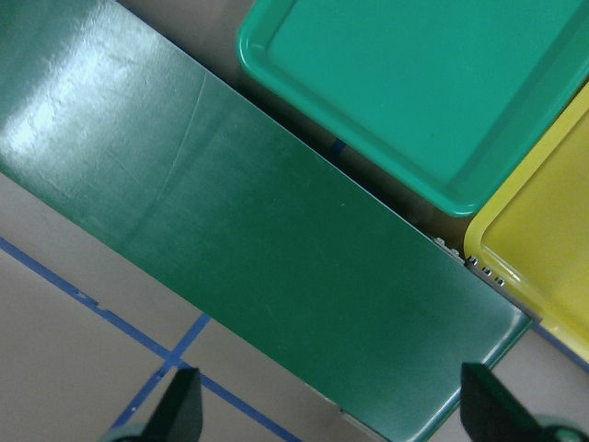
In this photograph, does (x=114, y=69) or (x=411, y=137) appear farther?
(x=411, y=137)

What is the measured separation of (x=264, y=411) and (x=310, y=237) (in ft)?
0.691

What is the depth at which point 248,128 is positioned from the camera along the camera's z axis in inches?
12.08

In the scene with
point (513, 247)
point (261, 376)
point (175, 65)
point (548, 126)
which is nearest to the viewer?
point (175, 65)

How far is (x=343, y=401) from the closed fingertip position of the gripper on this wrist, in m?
0.212

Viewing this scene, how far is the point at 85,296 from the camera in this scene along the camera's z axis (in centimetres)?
40.5

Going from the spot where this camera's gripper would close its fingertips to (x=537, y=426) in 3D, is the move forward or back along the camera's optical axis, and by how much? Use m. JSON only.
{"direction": "back", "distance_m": 0.051}

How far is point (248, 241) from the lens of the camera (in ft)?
1.067

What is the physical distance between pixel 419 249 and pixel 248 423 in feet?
0.835

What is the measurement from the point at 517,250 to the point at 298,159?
0.231 metres

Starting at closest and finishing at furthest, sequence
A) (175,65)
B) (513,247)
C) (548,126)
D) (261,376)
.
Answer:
1. (175,65)
2. (548,126)
3. (513,247)
4. (261,376)

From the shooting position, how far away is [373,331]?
338 millimetres

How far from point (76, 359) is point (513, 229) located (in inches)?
17.07

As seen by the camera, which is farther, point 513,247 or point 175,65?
point 513,247

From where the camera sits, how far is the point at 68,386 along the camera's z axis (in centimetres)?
42.4

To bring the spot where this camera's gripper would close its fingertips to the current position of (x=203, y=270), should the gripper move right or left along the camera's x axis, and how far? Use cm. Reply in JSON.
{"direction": "left", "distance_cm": 8.3}

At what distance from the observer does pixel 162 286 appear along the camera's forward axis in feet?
1.324

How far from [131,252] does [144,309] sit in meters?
0.101

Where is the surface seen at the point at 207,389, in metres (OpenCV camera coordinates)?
(-0.088, 0.167, 0.423)

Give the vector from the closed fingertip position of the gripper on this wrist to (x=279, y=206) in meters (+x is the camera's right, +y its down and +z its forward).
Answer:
(-0.025, -0.068, 0.159)

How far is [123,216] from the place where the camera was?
0.323 meters

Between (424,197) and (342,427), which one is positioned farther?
(342,427)

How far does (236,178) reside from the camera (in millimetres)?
315

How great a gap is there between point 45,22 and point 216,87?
0.408 ft

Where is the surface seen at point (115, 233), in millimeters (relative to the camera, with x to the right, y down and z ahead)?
(-137, 9, 325)

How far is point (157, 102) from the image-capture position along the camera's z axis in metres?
0.306

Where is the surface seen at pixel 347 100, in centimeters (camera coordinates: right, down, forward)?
(4.4, -10.3, 36.9)
